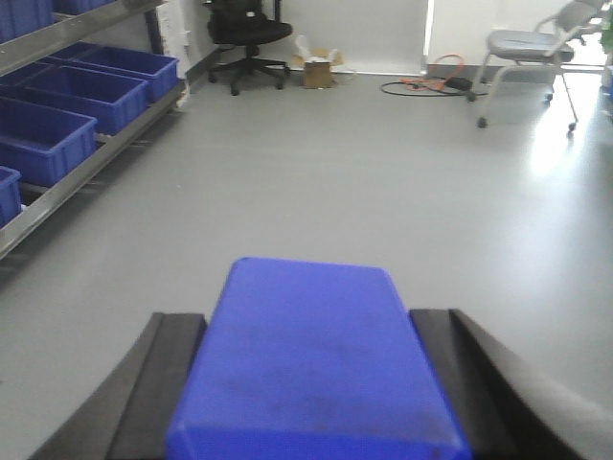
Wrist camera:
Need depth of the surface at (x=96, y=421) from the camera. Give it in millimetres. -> 78 millimetres
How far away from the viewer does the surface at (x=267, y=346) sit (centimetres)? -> 9.1 centimetres
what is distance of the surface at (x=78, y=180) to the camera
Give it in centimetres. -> 202.9 centimetres
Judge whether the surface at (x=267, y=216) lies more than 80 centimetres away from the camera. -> yes
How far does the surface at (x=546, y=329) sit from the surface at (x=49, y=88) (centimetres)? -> 245.1 centimetres
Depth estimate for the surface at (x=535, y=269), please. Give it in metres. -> 1.714 metres
